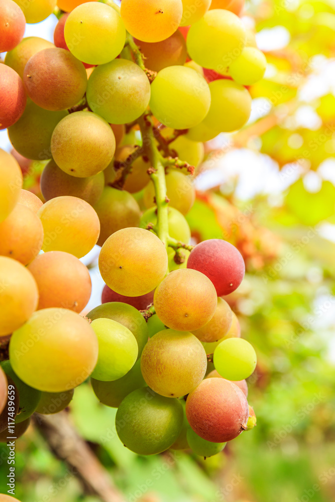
Q: Give me the depth of the yellow grape at column 133, row 261.
A: 164 mm.
Q: Tell me the distance between the camera and pixel column 64, row 242.
A: 168 mm.
Q: Using depth, how far is the yellow grape at column 133, row 261 from the green grape at column 54, row 350?
A: 39 mm.
Q: Which one is closer to the lens, pixel column 50, row 103 or the green grape at column 54, row 350, in this image?
A: The green grape at column 54, row 350.
Q: Distance of pixel column 138, row 403 from the lens?
A: 172 mm.
Q: What distance is pixel column 104, row 31 from the camera at?
A: 177 mm.
